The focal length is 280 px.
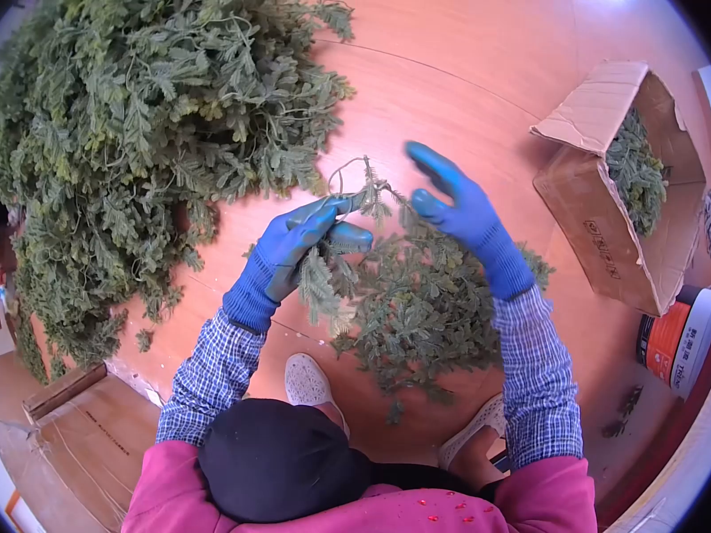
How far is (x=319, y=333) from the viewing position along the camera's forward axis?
0.523 meters

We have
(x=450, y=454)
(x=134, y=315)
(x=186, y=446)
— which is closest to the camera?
(x=186, y=446)

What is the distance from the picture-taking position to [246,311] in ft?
0.931

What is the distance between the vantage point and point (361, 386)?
0.522 m

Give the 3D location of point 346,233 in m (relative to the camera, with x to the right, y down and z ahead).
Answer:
(-0.009, -0.036, 0.299)

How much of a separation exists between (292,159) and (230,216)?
0.662 feet

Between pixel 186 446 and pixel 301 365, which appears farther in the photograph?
pixel 301 365

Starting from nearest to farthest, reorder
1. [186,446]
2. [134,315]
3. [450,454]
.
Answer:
[186,446]
[450,454]
[134,315]

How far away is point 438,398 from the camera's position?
0.510 metres

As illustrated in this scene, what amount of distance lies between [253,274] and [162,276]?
45.4 cm

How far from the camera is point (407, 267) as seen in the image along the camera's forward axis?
469mm

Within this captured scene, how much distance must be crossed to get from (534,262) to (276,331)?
537 millimetres

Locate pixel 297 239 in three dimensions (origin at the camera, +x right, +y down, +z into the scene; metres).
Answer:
(-0.058, -0.027, 0.268)

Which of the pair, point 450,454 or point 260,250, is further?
point 450,454

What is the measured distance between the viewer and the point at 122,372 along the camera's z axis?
668 millimetres

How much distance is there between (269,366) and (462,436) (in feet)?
1.516

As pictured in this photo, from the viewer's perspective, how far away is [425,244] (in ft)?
1.460

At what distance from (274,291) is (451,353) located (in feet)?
1.004

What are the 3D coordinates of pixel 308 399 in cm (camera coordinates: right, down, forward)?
(-9.2, 26.8, 50.0)

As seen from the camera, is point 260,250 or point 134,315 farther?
point 134,315

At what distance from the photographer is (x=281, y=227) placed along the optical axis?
287mm

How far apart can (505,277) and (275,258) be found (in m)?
0.242

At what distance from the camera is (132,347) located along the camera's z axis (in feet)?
2.053
